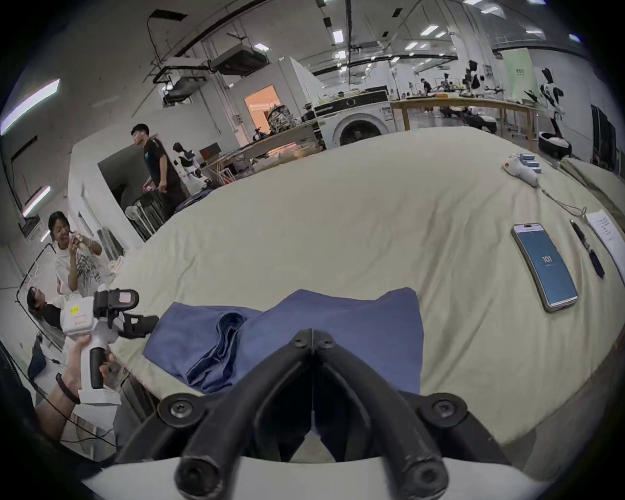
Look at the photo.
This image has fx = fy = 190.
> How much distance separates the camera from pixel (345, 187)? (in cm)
48.1 cm
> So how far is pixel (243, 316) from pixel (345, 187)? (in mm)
396 mm
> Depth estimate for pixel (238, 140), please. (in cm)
520.1 cm
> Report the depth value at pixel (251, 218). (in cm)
53.7 cm
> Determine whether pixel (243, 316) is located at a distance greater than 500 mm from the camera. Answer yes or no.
no
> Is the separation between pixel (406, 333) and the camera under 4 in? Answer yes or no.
no
